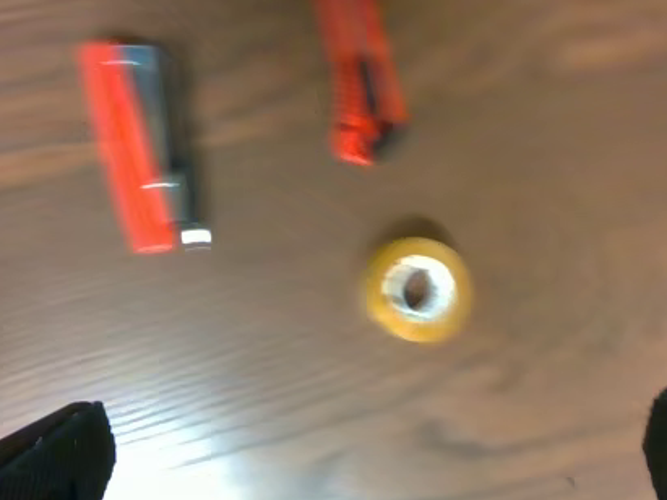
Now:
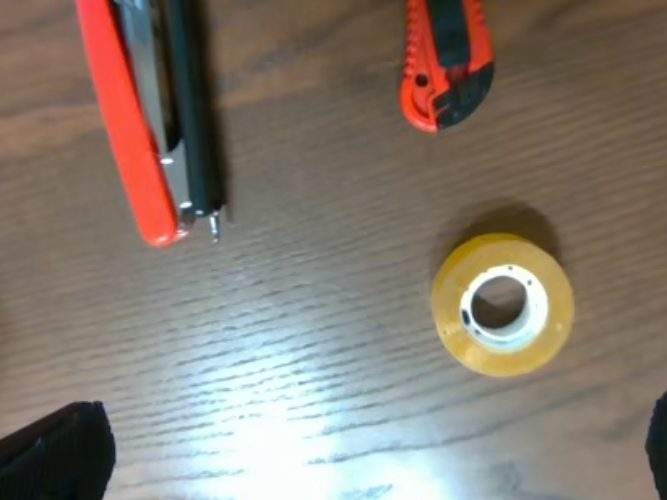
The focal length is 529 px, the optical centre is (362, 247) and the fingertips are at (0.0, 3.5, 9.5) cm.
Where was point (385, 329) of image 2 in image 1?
[330, 318]
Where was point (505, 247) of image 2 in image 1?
[420, 245]
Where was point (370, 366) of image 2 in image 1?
[319, 349]
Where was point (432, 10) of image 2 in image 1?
[361, 80]
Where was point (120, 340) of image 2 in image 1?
[104, 344]
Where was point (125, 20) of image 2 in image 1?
[135, 78]
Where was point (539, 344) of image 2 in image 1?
[450, 316]
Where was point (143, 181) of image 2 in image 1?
[141, 201]
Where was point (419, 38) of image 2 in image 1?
[350, 99]
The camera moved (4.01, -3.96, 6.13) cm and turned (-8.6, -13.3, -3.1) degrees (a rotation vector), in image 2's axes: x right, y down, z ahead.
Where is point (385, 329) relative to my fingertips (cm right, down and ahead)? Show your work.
Same point in image 1: (330, 318)
Lens distortion: small
With the camera's turn undone = (330, 318) rotated by (8.6, 13.3, 3.1) degrees = (452, 240)
Disparity in y = 240 − 329 = -89 px
Pixels from centre = 240 − 247 = -7 px
Depth = (focal length × move down − pixels from centre × move ahead) / disparity = (529 × (-3.96) − (-7) × 6.13) / (-89) = (-2094.84 − (-42.91)) / (-89) = -2051.93 / (-89) = 23.1 cm
Right of the camera = (x − centre x) × depth / focal length = (385 − 362) × 23.1 / 529 = 1.0 cm
Down from the camera = (y − centre y) × depth / focal length = (329 − 247) × 23.1 / 529 = 3.6 cm
From the fingertips = (right, down, depth) − fingertips = (1.0, 3.6, 23.1) − (0.0, 3.5, 9.5) = (1.0, 0.1, 13.6) cm
Between the fingers? no
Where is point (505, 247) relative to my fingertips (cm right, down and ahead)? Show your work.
Same point in image 1: (420, 245)
Lens distortion: small
With the camera's turn undone = (420, 245) rotated by (8.6, 13.3, 3.1) degrees = (554, 169)
Disparity in y = 169 − 247 = -78 px
Pixels from centre = 169 − 247 = -78 px
Depth = (focal length × move down − pixels from centre × move ahead) / disparity = (529 × (-3.96) − (-78) × 6.13) / (-78) = (-2094.84 − (-478.14)) / (-78) = -1616.7 / (-78) = 20.7 cm
Right of the camera = (x − centre x) × depth / focal length = (505 − 362) × 20.7 / 529 = 5.6 cm
Down from the camera = (y − centre y) × depth / focal length = (247 − 247) × 20.7 / 529 = 0.0 cm
From the fingertips = (right, down, depth) − fingertips = (5.6, 0.0, 20.7) − (0.0, 3.5, 9.5) = (5.6, -3.5, 11.2) cm
Between the fingers? no
